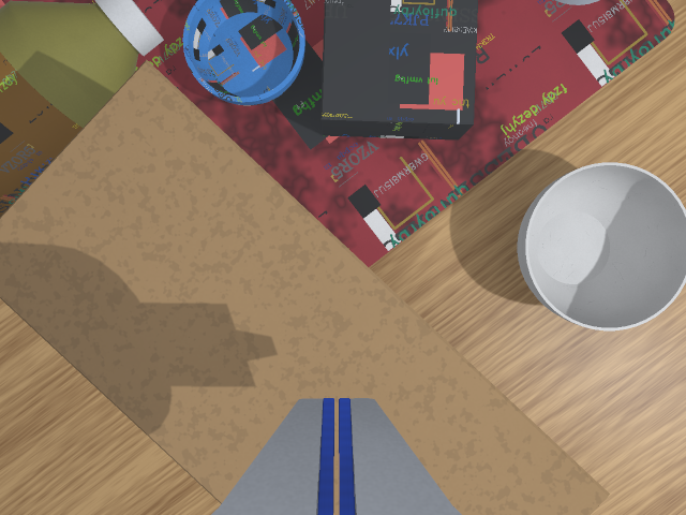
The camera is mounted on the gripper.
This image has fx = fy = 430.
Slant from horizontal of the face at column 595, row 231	0°
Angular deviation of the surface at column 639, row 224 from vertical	40°
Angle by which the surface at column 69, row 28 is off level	35°
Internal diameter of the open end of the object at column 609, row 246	7.8 cm
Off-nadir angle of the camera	0°
